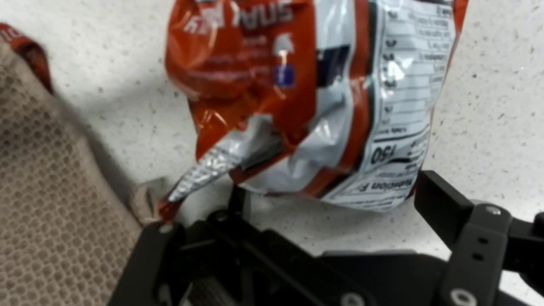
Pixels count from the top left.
lens-to-point at x=389, y=34 distance (centimetres): 8.8
real distance the table located at x=501, y=128 to the red-and-silver snack packet located at x=289, y=102 (centimetres): 12.2
the table located at x=501, y=128 z distance from camera (centimetres): 15.0
the red-and-silver snack packet located at x=289, y=102 compared to the point at x=158, y=22, nearer: red-and-silver snack packet located at x=289, y=102
more distant of the point at x=37, y=134 / the point at x=424, y=50: point at x=37, y=134
depth reading for the point at x=517, y=281 (centimetres): 19.2
